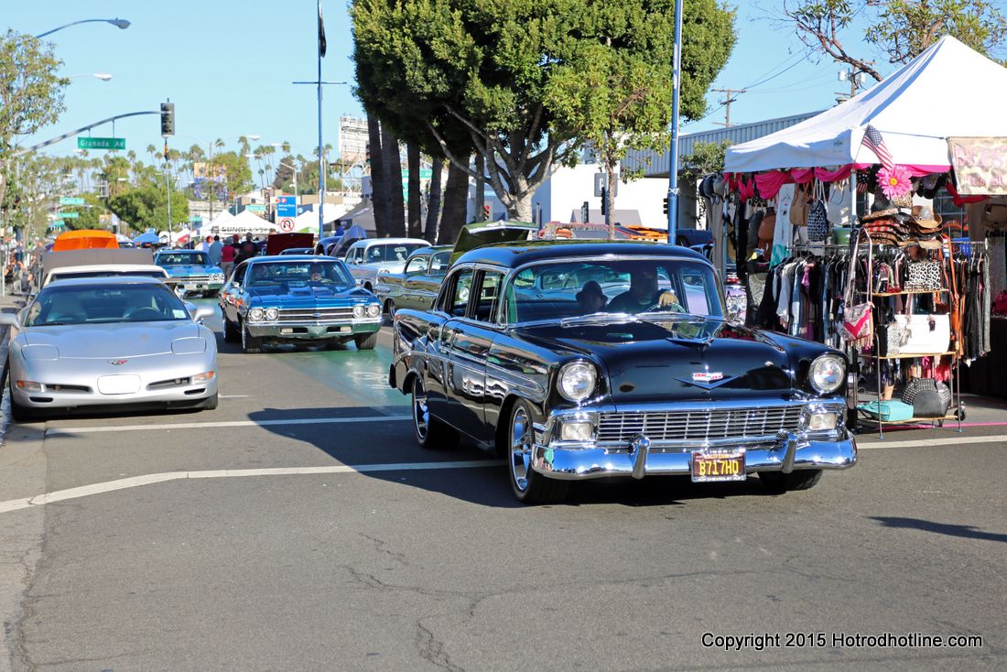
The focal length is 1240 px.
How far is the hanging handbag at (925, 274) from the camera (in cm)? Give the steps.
Endpoints: (906, 276), (941, 276)
Real size ≈ 31.0 cm
Size in pixels = 941 - 906 = 35 px
Depth = focal length · real size / size in pixels = 1240 · 31.0 / 35 = 1098.3 cm
